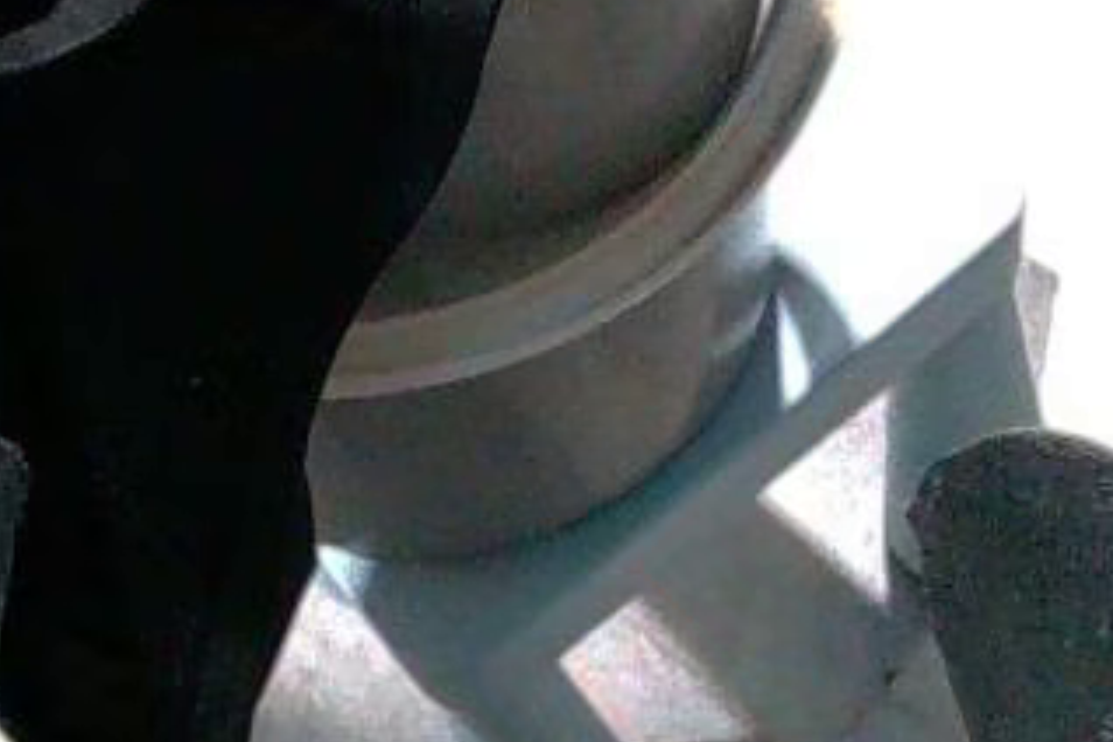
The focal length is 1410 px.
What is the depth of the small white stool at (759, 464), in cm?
51.8
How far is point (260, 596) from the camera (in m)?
0.279
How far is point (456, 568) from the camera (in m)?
0.513
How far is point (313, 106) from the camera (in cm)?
23.6
